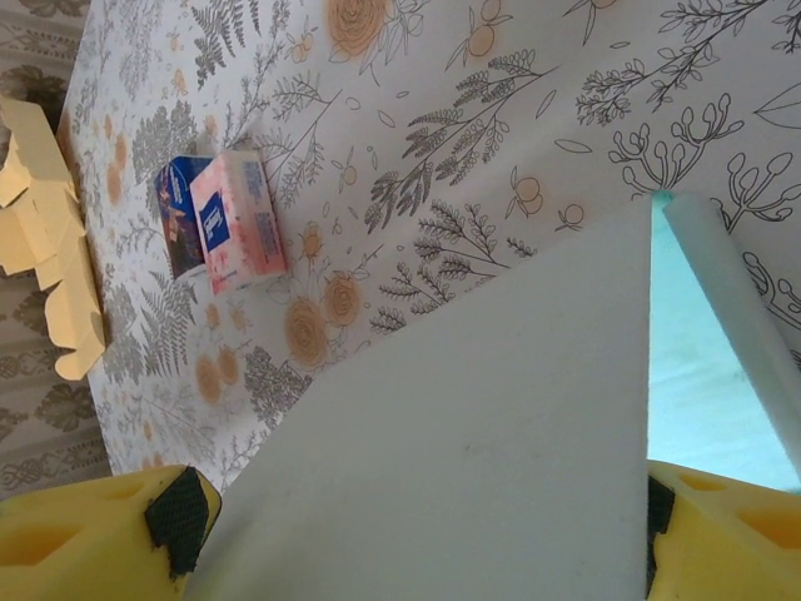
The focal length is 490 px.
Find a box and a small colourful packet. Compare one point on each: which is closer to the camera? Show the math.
Box: at (173, 180), depth ≈ 31.9 cm
Small colourful packet: at (234, 213), depth ≈ 27.2 cm
Comparison: 27.2 < 31.9
Answer: small colourful packet
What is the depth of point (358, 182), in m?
0.241
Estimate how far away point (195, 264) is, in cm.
31.6
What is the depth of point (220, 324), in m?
0.359
